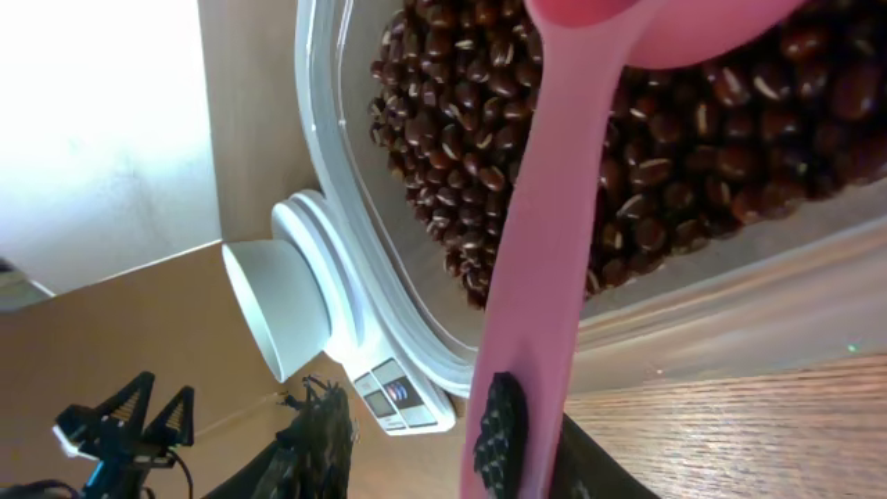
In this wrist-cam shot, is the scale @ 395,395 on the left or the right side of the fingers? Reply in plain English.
Left, as far as I can tell.
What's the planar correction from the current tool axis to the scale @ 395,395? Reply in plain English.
Shift 3.6cm left and 17.9cm down.
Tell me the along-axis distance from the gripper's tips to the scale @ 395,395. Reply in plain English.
The scale @ 395,395: 20.0cm.
